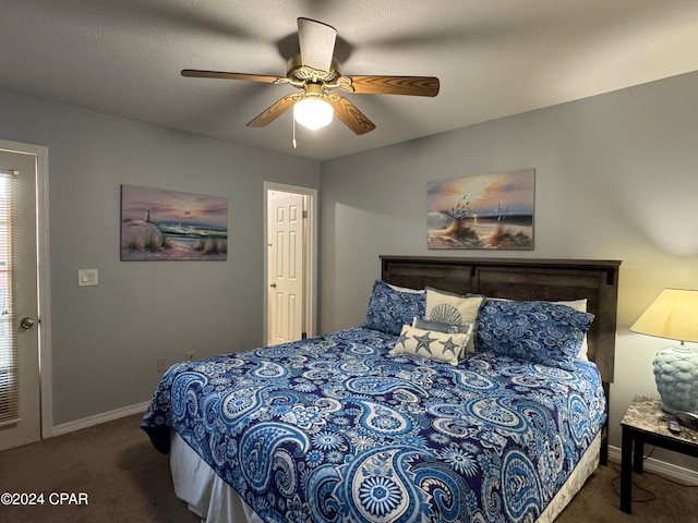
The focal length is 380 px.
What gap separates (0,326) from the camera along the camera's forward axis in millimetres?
2531

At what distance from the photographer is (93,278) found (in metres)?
2.90

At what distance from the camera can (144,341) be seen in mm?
3186

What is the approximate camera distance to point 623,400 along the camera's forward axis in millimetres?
2465

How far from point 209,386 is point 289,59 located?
1.71m

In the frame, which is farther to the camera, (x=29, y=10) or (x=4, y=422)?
(x=4, y=422)

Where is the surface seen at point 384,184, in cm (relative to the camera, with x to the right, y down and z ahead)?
(36, -78, 381)

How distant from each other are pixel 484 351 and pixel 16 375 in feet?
10.5

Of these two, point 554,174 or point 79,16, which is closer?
point 79,16

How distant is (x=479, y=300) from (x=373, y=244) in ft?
4.92

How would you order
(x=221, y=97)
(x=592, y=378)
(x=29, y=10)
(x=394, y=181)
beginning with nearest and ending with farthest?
(x=29, y=10)
(x=592, y=378)
(x=221, y=97)
(x=394, y=181)

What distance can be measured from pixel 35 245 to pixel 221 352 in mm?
1734

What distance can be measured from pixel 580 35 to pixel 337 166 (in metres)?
2.72

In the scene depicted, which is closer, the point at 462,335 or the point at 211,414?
the point at 211,414

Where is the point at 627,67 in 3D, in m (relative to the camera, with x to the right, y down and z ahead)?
(1.59, -1.11, 2.14)

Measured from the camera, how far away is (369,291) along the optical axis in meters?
3.94

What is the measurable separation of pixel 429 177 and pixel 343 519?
2900 mm

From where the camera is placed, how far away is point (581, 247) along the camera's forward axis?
2633mm

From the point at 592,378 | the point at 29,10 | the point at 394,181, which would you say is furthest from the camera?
the point at 394,181

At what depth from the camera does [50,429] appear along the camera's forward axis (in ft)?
8.92

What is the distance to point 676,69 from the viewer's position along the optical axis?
2168 mm

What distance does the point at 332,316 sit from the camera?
432cm

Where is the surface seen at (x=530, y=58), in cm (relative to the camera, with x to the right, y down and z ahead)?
(99, -110, 204)
